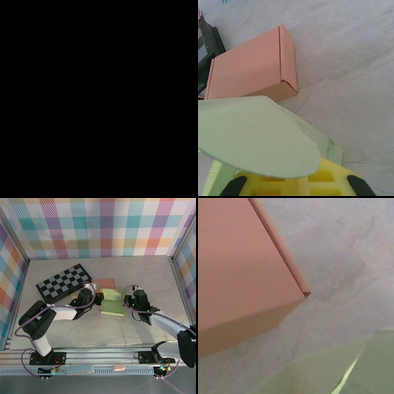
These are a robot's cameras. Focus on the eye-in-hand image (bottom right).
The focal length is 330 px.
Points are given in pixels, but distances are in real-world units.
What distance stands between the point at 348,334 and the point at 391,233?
190 mm

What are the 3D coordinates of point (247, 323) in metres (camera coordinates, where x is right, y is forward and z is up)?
(-0.028, 0.183, -0.015)

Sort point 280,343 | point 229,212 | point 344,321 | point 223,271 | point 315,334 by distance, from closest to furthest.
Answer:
point 223,271 < point 229,212 < point 280,343 < point 315,334 < point 344,321

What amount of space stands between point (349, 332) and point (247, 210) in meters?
0.13

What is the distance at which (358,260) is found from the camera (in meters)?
0.33

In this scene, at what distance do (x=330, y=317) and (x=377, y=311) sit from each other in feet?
0.20

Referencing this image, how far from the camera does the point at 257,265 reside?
195mm

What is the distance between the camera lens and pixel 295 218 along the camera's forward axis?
0.31 meters

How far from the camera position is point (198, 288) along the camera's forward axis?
0.17 metres

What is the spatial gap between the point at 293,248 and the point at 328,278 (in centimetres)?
4.1

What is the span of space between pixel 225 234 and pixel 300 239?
4.61 inches

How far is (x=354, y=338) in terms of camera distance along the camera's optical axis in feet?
0.89

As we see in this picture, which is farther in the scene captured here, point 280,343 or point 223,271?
point 280,343

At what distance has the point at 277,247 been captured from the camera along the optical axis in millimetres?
214

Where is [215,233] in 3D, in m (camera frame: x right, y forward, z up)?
(-0.047, 0.190, 0.037)

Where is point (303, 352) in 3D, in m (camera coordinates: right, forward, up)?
(0.005, 0.234, -0.041)

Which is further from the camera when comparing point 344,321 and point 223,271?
point 344,321

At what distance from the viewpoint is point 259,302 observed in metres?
0.18

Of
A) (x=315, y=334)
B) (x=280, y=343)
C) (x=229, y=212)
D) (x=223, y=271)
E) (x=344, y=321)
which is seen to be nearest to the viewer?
(x=223, y=271)

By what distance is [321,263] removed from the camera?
0.30m

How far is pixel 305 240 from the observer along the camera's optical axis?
0.30m

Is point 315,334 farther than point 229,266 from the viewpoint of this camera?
Yes

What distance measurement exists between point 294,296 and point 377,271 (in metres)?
0.17
